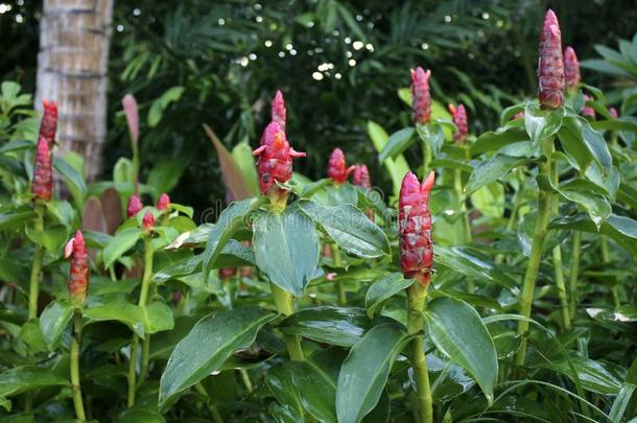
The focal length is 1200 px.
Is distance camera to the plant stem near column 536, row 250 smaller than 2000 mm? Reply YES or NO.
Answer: YES
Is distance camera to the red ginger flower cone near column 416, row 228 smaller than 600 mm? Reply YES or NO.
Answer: NO
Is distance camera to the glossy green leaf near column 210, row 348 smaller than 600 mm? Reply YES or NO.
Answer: NO
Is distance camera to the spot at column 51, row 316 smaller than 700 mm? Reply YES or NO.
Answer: NO
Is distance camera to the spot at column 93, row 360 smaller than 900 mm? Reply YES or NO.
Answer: NO
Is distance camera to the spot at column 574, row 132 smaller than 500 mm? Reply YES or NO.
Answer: NO
